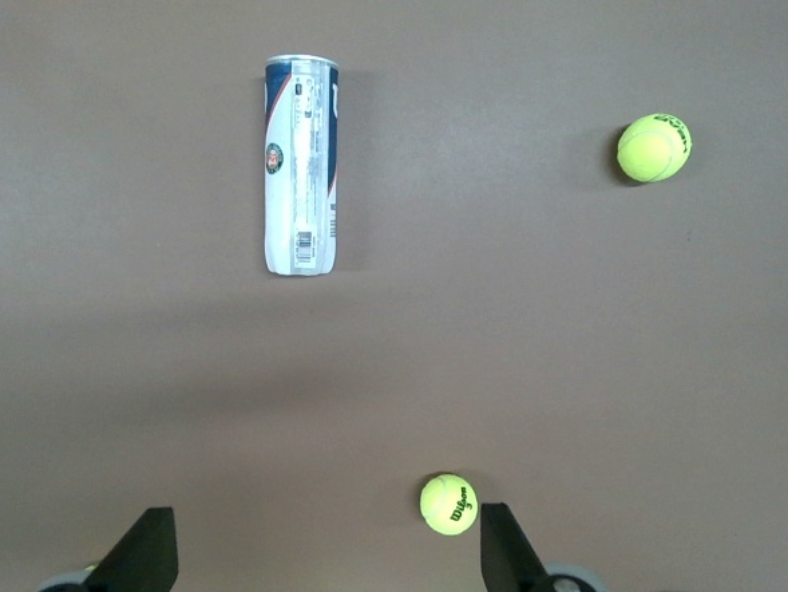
Input: The gripper tips — how far from the can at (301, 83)?
(A) 17.2 inches
(B) 5.9 inches
(C) 10.1 inches
(D) 3.5 inches
Output: A
